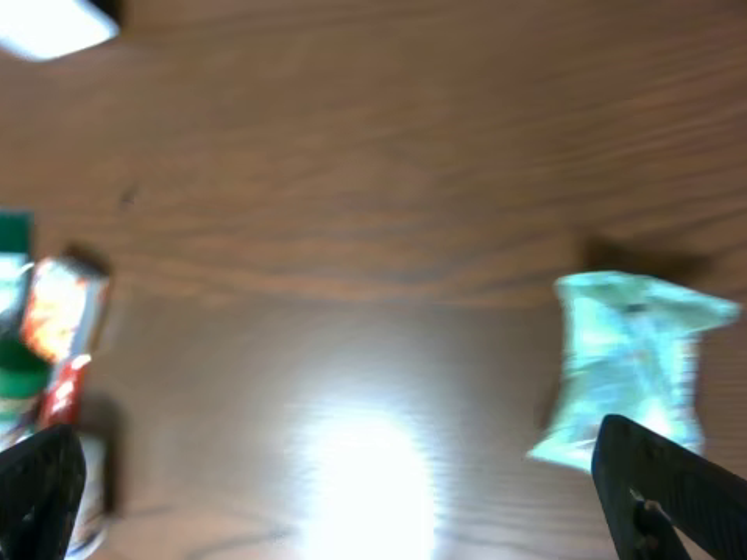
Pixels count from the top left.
<question>Robot self-check: advance 11 centimetres in gripper direction; still short of the packet at x=637, y=317?
(1) Yes (2) No</question>
<answer>1</answer>
<question>What side-to-side motion aligns the claw with the packet at x=637, y=317?
(1) left by 17.3 centimetres (2) right by 17.3 centimetres</question>
<answer>2</answer>
